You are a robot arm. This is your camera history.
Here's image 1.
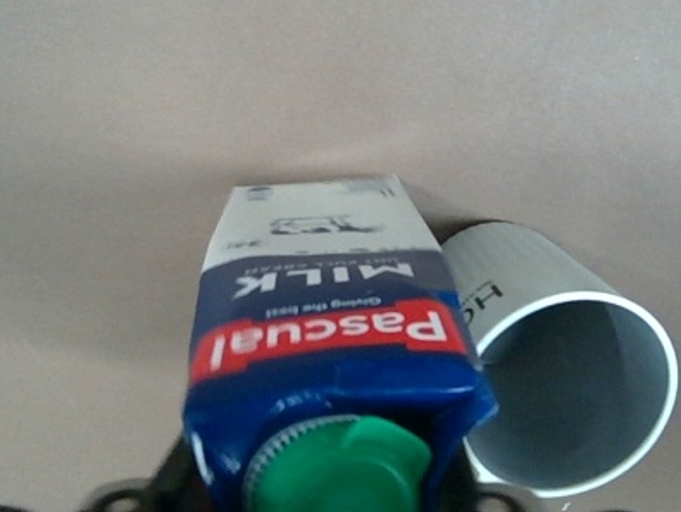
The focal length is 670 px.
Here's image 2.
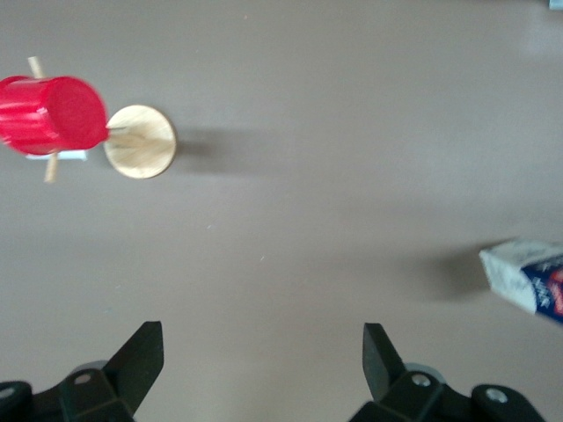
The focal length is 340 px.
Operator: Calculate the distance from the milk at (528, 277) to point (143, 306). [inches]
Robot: 24.2
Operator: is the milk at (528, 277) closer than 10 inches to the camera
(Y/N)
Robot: N
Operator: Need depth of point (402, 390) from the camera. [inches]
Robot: 3.9
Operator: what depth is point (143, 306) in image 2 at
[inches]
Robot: 24.2
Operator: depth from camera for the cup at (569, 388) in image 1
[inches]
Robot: 10.9
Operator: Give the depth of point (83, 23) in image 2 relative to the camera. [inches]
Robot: 22.3
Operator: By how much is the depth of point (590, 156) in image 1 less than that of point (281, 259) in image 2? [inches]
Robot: 11.7
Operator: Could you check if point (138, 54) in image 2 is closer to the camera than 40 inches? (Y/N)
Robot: Y
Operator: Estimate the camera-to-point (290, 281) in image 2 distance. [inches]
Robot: 23.4
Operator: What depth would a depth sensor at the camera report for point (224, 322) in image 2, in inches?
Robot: 24.0
